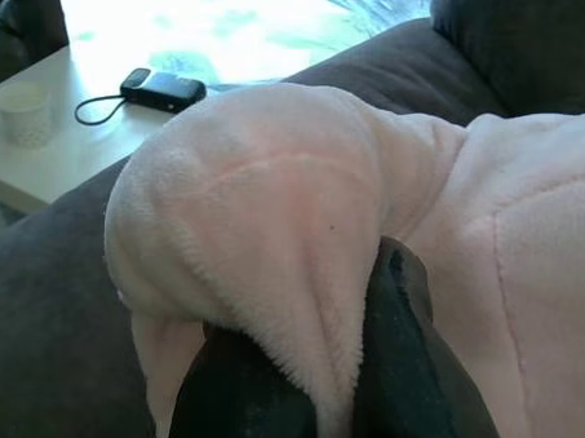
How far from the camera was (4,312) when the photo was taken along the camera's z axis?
0.864 ft

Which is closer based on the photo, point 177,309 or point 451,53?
point 177,309

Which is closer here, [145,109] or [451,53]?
[451,53]

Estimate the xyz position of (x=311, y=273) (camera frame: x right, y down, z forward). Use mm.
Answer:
(2, 6, 63)

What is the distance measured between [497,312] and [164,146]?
0.064 m

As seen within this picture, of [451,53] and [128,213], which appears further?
[451,53]

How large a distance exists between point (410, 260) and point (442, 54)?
522 mm

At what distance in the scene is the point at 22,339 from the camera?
0.834 feet

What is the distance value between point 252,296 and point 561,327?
2.35 inches

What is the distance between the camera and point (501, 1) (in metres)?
0.515

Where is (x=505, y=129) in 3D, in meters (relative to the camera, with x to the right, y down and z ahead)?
(0.047, -0.020, 0.118)

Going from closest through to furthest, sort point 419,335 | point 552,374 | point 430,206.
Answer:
point 419,335, point 552,374, point 430,206

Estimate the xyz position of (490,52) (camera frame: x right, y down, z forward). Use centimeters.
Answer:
(19.7, -16.6, 53.3)

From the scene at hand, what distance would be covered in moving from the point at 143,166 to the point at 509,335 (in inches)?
2.67

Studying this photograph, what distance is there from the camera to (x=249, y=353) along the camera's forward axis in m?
0.060

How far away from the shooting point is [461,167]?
0.113 m

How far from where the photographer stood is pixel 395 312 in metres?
0.065

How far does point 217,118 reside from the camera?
7.4 cm

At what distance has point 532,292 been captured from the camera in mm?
93

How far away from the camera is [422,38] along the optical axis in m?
0.577

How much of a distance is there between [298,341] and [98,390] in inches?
8.72

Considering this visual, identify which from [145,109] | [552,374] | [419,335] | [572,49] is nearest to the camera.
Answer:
[419,335]

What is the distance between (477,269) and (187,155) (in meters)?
0.058
